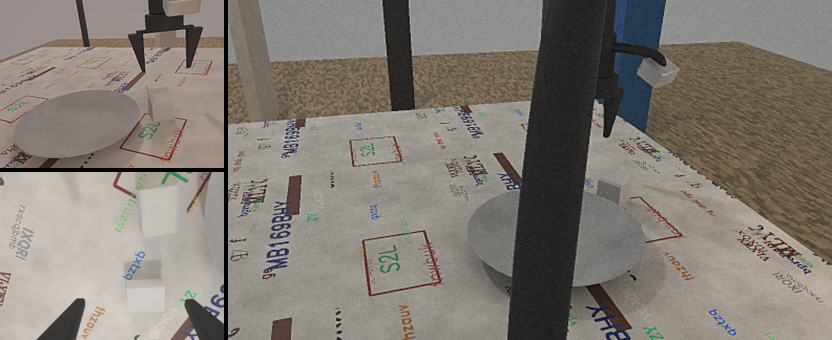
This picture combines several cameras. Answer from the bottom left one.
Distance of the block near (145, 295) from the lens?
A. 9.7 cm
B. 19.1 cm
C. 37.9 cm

B. 19.1 cm

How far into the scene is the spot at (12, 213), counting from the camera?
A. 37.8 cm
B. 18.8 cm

B. 18.8 cm

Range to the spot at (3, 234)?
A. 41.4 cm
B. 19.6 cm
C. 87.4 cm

B. 19.6 cm

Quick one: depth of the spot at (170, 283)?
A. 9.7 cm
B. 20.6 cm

B. 20.6 cm

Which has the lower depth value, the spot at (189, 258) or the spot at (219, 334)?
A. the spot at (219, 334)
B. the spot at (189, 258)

A. the spot at (219, 334)

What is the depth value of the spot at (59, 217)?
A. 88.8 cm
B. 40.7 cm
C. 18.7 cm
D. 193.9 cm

C. 18.7 cm

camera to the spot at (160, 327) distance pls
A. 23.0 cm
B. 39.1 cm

A. 23.0 cm

